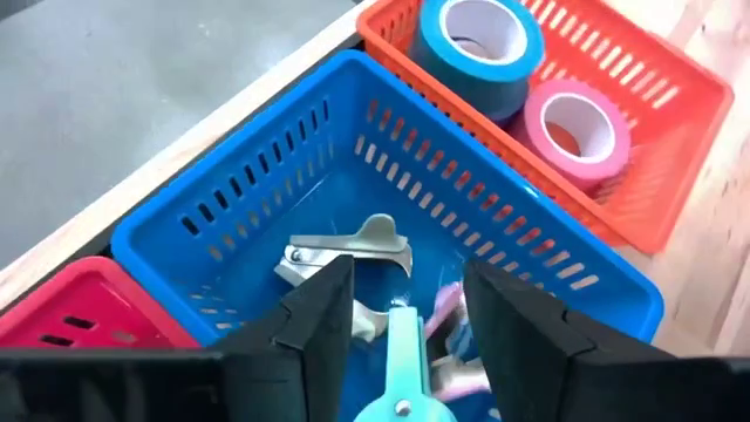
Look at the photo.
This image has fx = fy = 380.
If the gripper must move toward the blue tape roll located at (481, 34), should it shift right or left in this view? Right
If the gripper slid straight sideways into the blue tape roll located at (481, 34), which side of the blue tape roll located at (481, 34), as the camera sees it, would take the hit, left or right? Left
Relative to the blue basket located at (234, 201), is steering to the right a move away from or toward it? Away from
